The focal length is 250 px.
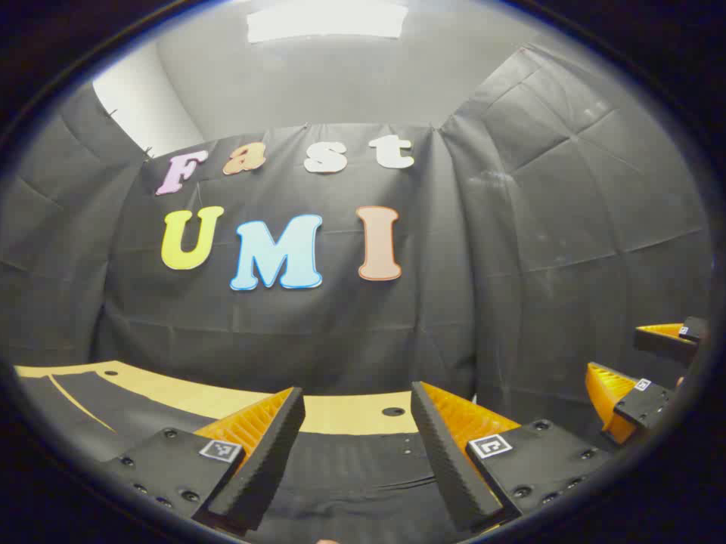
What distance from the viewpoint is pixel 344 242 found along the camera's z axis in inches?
29.58

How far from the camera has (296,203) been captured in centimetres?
80.2

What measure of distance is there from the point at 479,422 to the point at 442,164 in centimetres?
85.5

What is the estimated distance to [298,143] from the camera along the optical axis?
0.845 m

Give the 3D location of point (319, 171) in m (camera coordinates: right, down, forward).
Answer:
(-0.157, -0.428, 0.820)

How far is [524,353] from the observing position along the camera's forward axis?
0.567m

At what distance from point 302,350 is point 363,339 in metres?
0.205

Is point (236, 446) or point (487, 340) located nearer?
point (236, 446)

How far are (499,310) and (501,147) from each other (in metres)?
0.639

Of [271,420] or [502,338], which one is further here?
[502,338]

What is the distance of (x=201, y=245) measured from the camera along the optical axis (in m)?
0.784

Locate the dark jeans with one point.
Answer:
(90, 408)

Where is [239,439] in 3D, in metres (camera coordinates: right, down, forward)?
(-0.052, 0.082, 0.070)

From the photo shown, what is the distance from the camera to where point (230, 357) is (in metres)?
0.713

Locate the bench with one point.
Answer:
[348, 414]

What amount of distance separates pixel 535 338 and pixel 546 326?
5.3 cm

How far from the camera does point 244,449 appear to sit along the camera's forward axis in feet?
0.206

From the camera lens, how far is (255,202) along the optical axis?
81.3 cm

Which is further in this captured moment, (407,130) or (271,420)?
(407,130)
